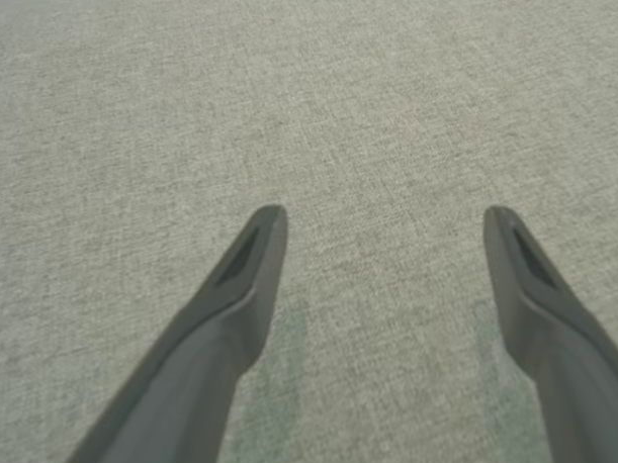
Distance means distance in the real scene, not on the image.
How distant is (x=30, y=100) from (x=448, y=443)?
180mm

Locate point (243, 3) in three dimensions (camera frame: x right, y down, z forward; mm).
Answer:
(-29, -103, 221)

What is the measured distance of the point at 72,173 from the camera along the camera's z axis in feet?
0.523

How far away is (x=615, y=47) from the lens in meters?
0.179

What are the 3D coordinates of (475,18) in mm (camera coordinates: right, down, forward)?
(71, -90, 197)

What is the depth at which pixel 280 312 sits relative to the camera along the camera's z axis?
123 millimetres

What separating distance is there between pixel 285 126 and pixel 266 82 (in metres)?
0.028

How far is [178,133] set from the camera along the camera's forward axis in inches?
6.55

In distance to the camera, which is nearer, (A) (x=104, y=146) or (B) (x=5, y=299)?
(B) (x=5, y=299)

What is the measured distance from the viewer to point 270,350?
11.8 cm

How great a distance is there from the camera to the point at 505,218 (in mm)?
98

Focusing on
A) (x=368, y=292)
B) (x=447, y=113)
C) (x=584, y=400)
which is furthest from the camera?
(x=447, y=113)

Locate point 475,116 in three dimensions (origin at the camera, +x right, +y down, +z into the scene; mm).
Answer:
(56, -38, 159)

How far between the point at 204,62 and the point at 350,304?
12.0 cm

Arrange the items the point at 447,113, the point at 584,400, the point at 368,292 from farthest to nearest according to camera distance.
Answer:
the point at 447,113 > the point at 368,292 > the point at 584,400

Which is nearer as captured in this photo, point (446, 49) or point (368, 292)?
point (368, 292)

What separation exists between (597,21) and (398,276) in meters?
0.157

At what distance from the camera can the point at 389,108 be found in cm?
16.5

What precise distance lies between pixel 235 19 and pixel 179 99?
0.188 feet

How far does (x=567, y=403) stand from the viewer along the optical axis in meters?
0.069

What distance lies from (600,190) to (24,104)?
0.197 meters

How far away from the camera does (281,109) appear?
0.170 meters

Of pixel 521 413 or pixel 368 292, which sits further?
pixel 368 292
